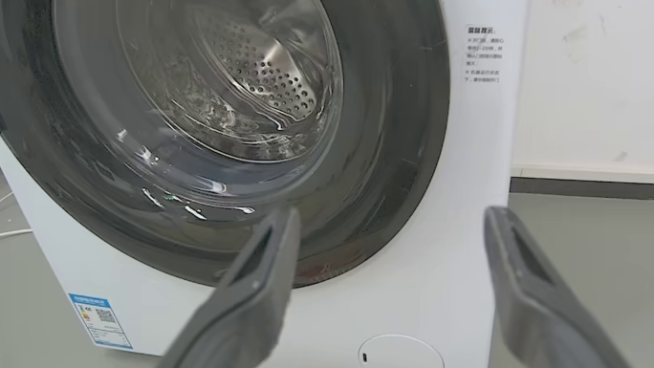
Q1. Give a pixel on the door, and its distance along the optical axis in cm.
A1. [397, 47], 36.9 centimeters

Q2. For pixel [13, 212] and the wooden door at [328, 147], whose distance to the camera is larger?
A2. No wooden door in view, so I can't say.

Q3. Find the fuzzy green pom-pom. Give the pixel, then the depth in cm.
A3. This photo doesn't show any fuzzy green pom-pom.

